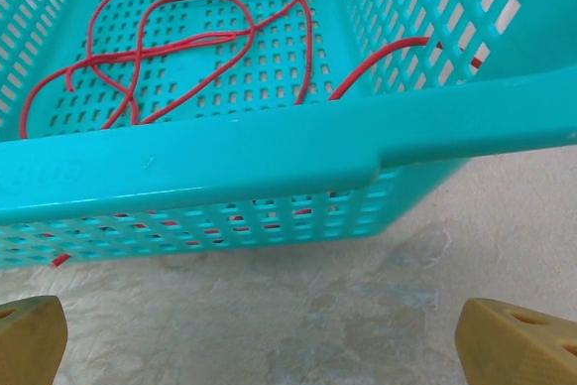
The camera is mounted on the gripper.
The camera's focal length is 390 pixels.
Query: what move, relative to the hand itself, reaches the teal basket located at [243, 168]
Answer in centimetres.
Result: left 0, up 5, back 1
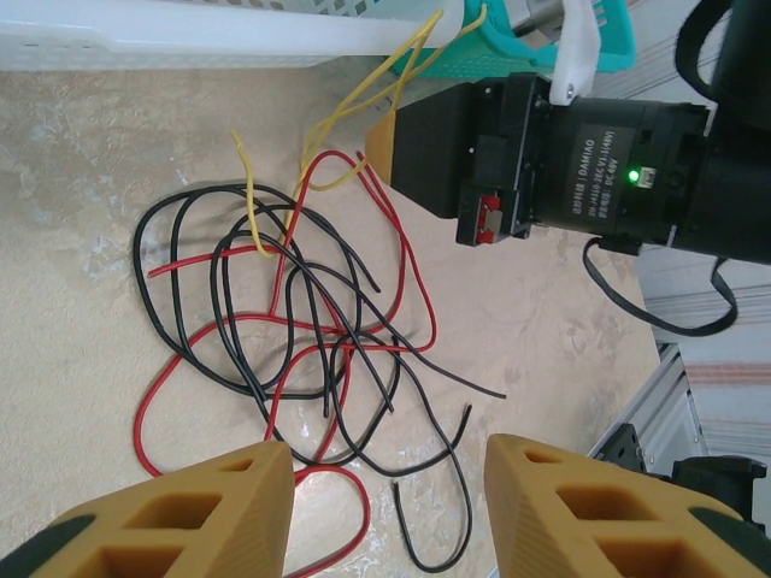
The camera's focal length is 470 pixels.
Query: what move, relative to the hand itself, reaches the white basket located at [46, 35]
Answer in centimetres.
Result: left 10, up 8, forward 9
